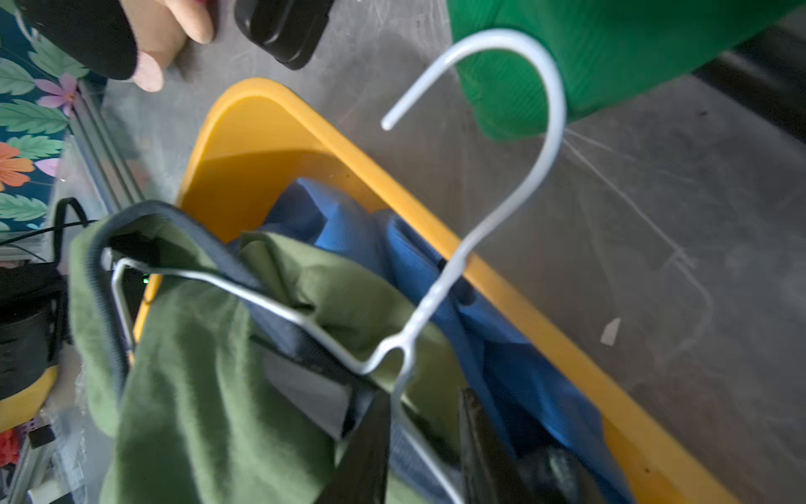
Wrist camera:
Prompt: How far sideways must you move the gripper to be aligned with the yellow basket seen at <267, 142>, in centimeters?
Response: Best guess: 9.2 centimeters left.

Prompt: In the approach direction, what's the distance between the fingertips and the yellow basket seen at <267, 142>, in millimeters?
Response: About 115 millimeters along the axis.

